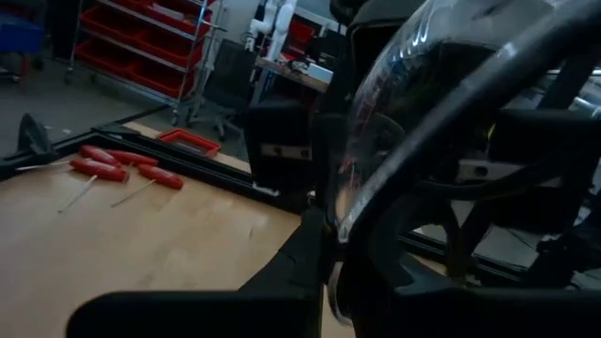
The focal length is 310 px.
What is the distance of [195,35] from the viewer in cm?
293.8

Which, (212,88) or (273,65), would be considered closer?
(273,65)

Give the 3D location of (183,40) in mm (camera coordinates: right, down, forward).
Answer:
(-1183, -1299, 2997)

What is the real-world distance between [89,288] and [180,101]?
3.186m

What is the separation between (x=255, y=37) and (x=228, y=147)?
112.9 cm

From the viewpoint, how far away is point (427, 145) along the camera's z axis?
6.9cm

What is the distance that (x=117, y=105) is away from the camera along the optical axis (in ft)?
9.675

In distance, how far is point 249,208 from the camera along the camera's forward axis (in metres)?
0.526

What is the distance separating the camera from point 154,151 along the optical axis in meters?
0.554

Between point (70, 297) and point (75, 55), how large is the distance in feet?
11.708

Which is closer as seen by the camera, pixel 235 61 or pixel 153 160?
pixel 153 160

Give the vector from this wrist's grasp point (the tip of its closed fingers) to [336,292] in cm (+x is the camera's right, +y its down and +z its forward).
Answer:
(0.0, 1.6, -2.1)

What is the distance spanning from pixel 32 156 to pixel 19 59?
327.4 centimetres

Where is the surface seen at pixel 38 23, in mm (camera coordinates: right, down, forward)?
(-2406, -1348, 2746)

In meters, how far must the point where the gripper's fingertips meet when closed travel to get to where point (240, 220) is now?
0.392

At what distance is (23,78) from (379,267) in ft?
11.954

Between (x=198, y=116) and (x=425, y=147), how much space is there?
3.513m

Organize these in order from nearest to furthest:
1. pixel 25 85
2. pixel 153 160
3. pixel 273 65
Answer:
pixel 153 160 < pixel 273 65 < pixel 25 85

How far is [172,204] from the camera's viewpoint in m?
0.451

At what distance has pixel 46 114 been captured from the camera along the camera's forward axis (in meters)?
2.203

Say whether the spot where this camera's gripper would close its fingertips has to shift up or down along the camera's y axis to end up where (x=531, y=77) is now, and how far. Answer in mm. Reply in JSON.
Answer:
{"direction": "up", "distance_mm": 37}

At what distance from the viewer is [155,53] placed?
2953 mm

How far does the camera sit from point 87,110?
2.546 metres

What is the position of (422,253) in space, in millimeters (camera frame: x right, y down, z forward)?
(242, 167, 612)

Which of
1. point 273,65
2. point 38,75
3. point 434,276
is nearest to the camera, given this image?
point 434,276

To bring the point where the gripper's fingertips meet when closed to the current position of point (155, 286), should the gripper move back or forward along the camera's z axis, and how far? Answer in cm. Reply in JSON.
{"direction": "forward", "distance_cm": 19.2}

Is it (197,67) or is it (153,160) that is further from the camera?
(197,67)
